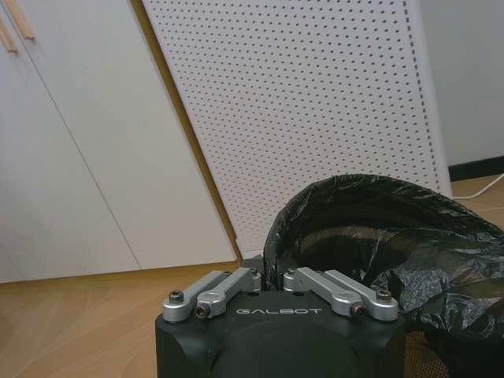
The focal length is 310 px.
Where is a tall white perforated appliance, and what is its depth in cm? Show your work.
Position in the image: (303, 92)
Opposite edges: (194, 128), (427, 57)
Apparent span = sqrt((427 - 194)^2 + (128 - 57)^2) = 244 px
Actual span: about 54.2 cm
Distance from the camera = focal length * actual span / apparent span = 310 * 54.2 / 244 = 68.9 cm
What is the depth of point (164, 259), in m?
1.052
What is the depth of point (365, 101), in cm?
63.8
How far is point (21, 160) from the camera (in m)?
1.115
